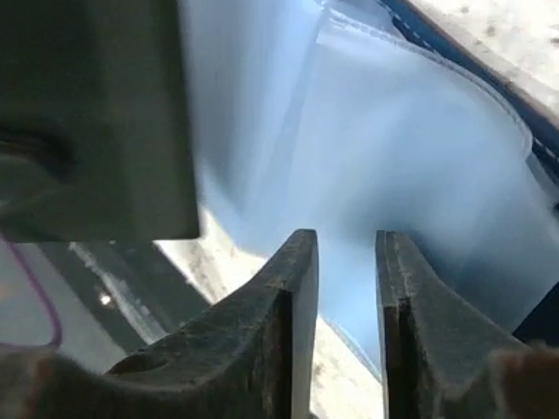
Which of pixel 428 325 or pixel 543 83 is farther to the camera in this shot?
pixel 543 83

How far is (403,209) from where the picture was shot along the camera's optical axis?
0.14 metres

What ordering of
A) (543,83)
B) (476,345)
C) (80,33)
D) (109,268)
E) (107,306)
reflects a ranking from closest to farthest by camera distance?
(476,345)
(543,83)
(80,33)
(109,268)
(107,306)

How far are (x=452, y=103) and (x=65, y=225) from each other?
108mm

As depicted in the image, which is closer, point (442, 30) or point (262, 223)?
point (442, 30)

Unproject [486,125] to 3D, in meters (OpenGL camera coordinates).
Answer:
(0.041, 0.016, -0.116)

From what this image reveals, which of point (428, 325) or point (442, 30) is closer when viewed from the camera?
point (428, 325)

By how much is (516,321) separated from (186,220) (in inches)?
3.54

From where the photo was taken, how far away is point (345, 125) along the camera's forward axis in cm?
14.3

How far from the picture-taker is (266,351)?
0.268ft

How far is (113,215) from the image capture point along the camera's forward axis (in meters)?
0.17

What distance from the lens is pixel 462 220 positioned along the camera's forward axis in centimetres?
13.0

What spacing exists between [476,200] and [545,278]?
0.02 metres

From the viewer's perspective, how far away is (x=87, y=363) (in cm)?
46.1

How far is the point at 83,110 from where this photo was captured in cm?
14.4

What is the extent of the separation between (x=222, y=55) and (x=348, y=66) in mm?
43

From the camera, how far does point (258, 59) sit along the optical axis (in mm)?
155

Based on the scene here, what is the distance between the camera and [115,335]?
384 mm

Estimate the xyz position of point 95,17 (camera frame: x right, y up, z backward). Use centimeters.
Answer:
(-3.6, 3.8, -12.6)

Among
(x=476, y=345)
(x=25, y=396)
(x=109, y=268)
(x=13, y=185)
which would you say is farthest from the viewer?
(x=109, y=268)

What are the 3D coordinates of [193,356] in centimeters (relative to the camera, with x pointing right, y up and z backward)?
(-1.0, -1.8, -7.9)

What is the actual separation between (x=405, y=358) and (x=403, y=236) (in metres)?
0.06

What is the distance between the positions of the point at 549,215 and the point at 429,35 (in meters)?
0.04
